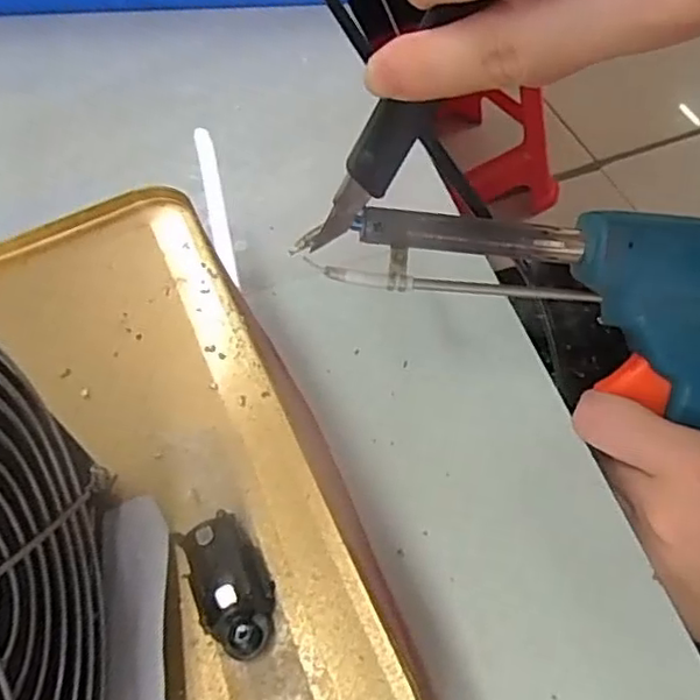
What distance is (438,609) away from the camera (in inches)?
9.61

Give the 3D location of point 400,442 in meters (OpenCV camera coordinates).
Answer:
(0.021, 0.036, 0.283)

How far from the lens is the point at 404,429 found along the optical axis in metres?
0.286

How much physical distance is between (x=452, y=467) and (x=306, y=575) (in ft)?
0.309

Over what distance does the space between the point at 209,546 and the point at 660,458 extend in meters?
0.156

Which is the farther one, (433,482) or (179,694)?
(433,482)

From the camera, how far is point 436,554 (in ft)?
0.838

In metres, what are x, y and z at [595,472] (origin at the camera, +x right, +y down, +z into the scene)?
(0.091, 0.045, 0.257)

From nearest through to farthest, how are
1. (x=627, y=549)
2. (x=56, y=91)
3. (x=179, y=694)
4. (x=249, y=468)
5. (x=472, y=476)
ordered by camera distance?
(x=179, y=694)
(x=249, y=468)
(x=627, y=549)
(x=472, y=476)
(x=56, y=91)

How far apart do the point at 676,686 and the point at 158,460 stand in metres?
0.173

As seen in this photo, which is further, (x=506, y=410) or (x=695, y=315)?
(x=506, y=410)

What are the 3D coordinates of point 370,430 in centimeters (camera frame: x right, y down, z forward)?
(0.9, 3.2, 28.8)

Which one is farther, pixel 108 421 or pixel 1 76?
pixel 1 76

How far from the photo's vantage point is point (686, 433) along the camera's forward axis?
24.7cm

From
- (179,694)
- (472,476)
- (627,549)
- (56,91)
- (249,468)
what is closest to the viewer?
(179,694)

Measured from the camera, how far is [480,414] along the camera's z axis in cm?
28.3

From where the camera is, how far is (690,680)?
0.217 metres

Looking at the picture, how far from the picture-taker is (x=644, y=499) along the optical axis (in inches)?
9.81

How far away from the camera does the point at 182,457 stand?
224 millimetres

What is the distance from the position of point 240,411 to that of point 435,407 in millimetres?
92

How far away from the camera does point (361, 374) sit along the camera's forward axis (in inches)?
12.01

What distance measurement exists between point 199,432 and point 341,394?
0.280 feet
